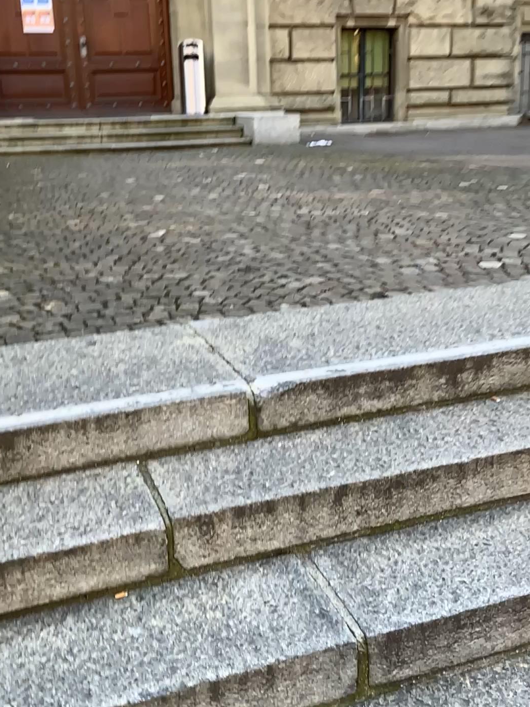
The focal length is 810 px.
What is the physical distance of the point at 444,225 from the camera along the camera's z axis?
14.4 ft

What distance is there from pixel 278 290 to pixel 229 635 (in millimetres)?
1774

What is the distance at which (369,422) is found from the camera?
2.26 meters

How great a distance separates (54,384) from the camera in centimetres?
225

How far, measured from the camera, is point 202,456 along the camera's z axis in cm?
210

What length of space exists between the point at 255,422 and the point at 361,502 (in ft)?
1.28

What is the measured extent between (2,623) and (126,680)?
1.12 feet

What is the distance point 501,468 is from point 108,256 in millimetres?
2397

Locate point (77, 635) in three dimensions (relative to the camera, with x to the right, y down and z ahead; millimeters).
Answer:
(-387, 580, 1689)

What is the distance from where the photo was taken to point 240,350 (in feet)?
8.17

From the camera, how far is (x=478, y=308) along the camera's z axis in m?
2.88

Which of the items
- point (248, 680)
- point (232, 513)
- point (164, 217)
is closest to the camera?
point (248, 680)

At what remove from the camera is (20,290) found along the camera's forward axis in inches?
132

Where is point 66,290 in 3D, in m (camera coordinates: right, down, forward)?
(-0.82, -0.26, 3.33)

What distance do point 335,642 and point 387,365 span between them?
898mm

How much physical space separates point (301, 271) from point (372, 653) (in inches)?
81.6

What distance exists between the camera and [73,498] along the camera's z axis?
1.93 metres

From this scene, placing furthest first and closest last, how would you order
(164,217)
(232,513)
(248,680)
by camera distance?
(164,217)
(232,513)
(248,680)

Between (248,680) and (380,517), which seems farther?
(380,517)

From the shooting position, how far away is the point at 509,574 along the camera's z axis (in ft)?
6.10

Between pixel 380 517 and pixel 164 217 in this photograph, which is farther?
pixel 164 217

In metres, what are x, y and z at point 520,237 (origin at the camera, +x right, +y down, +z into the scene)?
(1.29, -0.59, 4.05)
